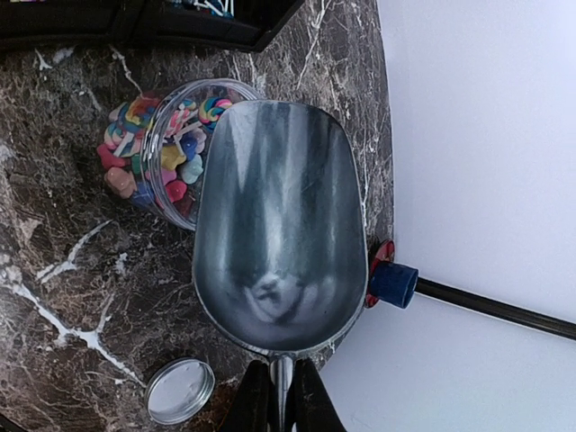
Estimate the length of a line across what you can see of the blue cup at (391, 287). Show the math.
True size ≈ 8.3 cm
Endpoints: (386, 302), (399, 264)
Size in the image = sqrt((399 - 386)^2 + (302 - 264)^2) = 40 px
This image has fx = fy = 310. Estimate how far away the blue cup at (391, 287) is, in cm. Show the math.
Distance from the camera = focal length * true size / size in the image = 310 * 8.3 / 40 = 64.3 cm
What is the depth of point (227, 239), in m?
0.111
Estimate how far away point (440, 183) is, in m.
0.597
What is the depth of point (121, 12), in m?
0.132
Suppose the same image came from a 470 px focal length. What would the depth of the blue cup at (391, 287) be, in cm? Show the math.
Distance from the camera = focal length * true size / size in the image = 470 * 8.3 / 40 = 97.5 cm
